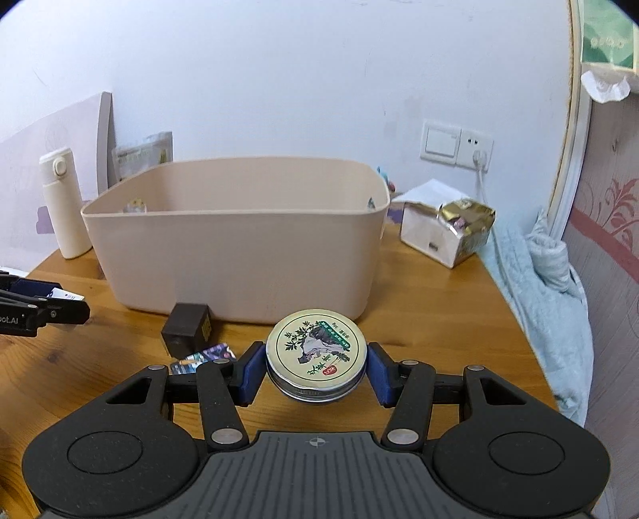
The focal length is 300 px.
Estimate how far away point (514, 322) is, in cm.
28.6
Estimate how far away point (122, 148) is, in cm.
39.6
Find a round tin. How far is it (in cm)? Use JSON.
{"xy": [316, 350], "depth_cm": 13.1}
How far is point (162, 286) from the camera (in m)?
0.244
